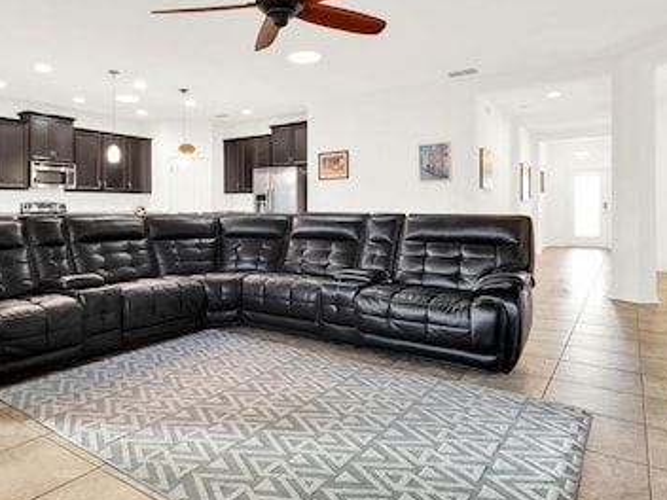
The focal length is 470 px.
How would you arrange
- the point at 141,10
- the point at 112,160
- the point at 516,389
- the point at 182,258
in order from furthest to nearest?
the point at 112,160 > the point at 182,258 > the point at 141,10 > the point at 516,389

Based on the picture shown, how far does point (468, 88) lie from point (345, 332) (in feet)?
13.6

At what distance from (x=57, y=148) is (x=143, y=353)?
504 centimetres

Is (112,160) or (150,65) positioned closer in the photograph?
(150,65)

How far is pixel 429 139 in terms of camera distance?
660 centimetres

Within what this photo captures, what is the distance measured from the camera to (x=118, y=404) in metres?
2.48

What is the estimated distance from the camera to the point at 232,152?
9014 mm

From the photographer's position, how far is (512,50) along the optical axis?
207 inches

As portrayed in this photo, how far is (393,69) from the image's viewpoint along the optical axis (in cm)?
577

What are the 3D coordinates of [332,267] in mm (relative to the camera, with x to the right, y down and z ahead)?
(-48, 141, 4271)

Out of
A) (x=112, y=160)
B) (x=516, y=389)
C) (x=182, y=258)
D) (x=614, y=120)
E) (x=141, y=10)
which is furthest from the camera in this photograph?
(x=112, y=160)

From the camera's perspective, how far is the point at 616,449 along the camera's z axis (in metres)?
2.35

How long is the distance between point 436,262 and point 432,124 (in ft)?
10.6

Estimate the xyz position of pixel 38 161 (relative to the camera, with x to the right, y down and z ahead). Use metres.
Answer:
(-4.47, -1.34, 6.52)

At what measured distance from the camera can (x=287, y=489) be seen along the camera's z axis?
73.2 inches

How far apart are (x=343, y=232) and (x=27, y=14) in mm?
3340

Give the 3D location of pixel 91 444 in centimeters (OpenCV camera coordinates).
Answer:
(-111, 87, 208)

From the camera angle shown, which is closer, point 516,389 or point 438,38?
point 516,389

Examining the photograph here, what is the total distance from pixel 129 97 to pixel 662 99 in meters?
8.08

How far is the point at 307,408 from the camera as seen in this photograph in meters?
2.58

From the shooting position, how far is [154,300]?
11.5ft

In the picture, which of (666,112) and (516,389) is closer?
(516,389)

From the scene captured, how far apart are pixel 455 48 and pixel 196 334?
12.9ft
